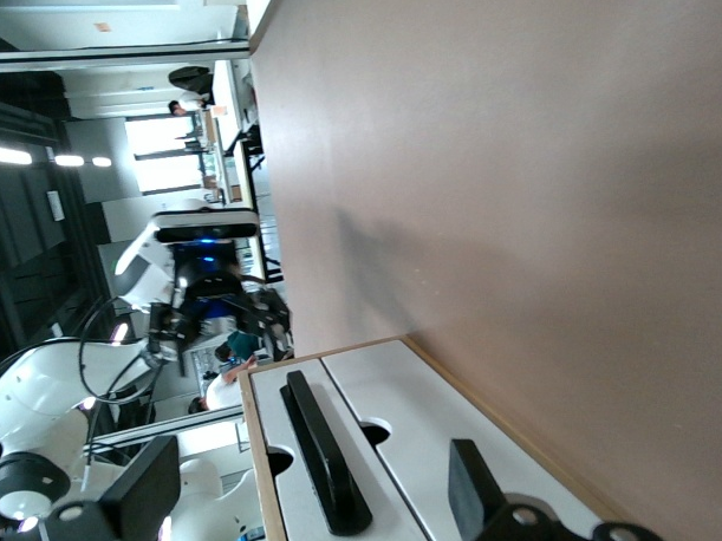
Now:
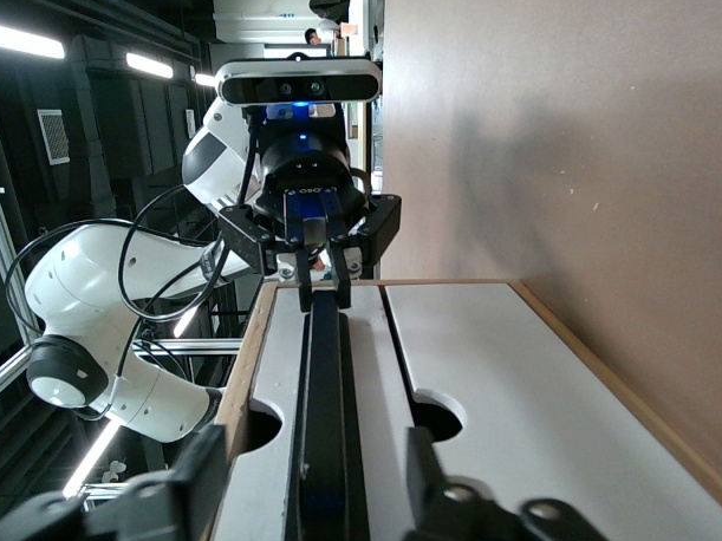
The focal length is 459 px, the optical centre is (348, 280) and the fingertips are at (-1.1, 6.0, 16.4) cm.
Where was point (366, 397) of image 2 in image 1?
[336, 429]
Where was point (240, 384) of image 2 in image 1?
[257, 440]
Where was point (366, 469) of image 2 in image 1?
[349, 465]
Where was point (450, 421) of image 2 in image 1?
[382, 432]
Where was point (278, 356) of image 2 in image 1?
[272, 418]
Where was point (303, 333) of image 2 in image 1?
[283, 400]
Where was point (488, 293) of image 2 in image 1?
[389, 348]
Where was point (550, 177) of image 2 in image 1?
[409, 272]
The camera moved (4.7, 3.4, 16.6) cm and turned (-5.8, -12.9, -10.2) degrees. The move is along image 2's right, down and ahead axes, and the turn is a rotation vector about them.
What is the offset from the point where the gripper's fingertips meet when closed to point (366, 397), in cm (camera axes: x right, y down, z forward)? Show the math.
Match in image 1: (336, 429)
Lens distortion: small
Corrected for the turn = (336, 429) rotated by (5.8, 12.9, 10.2) degrees = (417, 386)
Shift in x = 417 - 366 = 51 px
Pixels from centre = 417 - 348 = 69 px
Depth = (focal length * move right - pixels from centre * move ahead) / shift = (459 * 4.7 - 69 * 16.6) / 51 = (2157.3 - 1145.4) / 51 = 1011.9 / 51 = 19.8 cm
Right of the camera = (x - centre x) * depth / focal length = (366 - 348) * 19.8 / 459 = 0.8 cm
Down from the camera = (y - centre y) * depth / focal length = (397 - 280) * 19.8 / 459 = 5.0 cm
From the fingertips = (right, down, depth) - fingertips = (0.8, 5.0, 19.8) - (-1.1, 6.0, 16.4) = (1.9, -1.0, 3.4) cm
Between the fingers? no
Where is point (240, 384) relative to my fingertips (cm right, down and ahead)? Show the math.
Match in image 1: (257, 440)
Lens distortion: small
Corrected for the turn = (257, 440) rotated by (5.8, 12.9, 10.2) degrees = (341, 378)
Shift in x = 341 - 240 = 101 px
Pixels from centre = 341 - 348 = -7 px
Depth = (focal length * move right - pixels from centre * move ahead) / shift = (459 * 4.7 - (-7) * 16.6) / 101 = (2157.3 - (-116.2)) / 101 = 2273.5 / 101 = 22.5 cm
Right of the camera = (x - centre x) * depth / focal length = (240 - 348) * 22.5 / 459 = -5.3 cm
Down from the camera = (y - centre y) * depth / focal length = (384 - 280) * 22.5 / 459 = 5.1 cm
From the fingertips = (right, down, depth) - fingertips = (-5.3, 5.1, 22.5) - (-1.1, 6.0, 16.4) = (-4.2, -0.9, 6.1) cm
Between the fingers? no
